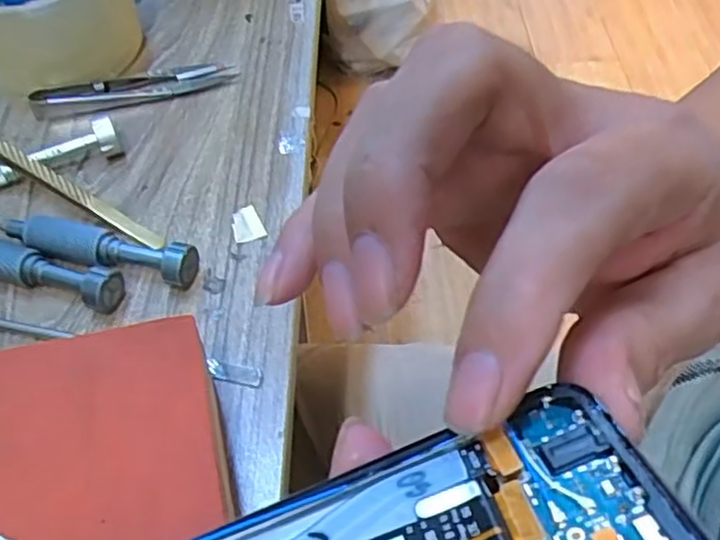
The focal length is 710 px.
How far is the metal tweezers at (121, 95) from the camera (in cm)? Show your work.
Edges: (31, 108), (238, 75)
Real size across the view ≈ 11.0 cm
Size in pixels = √((238 − 31)² + (108 − 75)²) = 210 px
Distance from the camera = focal length × real size ÷ size in pixels = 710 × 11.0 ÷ 210 = 37.2 cm
